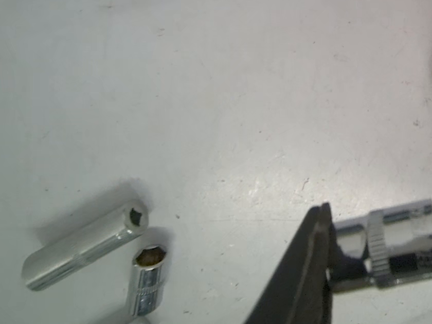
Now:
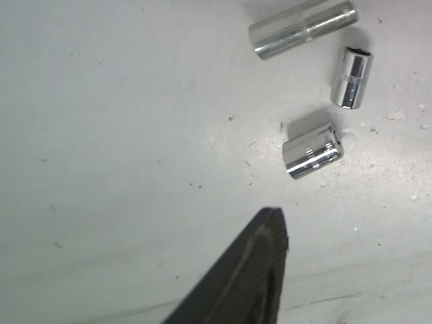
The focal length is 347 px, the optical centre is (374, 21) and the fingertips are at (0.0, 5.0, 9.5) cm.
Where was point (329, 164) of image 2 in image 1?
out of view
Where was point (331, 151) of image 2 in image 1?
out of view
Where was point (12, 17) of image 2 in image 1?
out of view
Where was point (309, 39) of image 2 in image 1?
[86, 263]
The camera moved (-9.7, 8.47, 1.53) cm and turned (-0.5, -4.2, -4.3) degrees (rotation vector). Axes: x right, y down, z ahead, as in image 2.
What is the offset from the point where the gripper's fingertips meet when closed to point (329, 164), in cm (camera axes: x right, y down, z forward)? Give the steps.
Same point in image 1: out of view, so can't triangulate
Depth by eye ≈ 17.9 cm
Right of the camera ≈ -2.3 cm
Down from the camera ≈ 6.9 cm
Offset = (right, down, depth) − fingertips = (-2.3, 6.9, 17.9) − (0.0, 5.0, 9.5) = (-2.3, 1.9, 8.4) cm
Between the fingers? no
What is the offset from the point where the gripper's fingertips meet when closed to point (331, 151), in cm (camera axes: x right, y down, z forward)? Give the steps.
Same point in image 1: out of view, so can't triangulate
Depth by eye ≈ 16.3 cm
Right of the camera ≈ -2.0 cm
Down from the camera ≈ 5.7 cm
Offset = (right, down, depth) − fingertips = (-2.0, 5.7, 16.3) − (0.0, 5.0, 9.5) = (-2.0, 0.7, 6.8) cm
Between the fingers? no
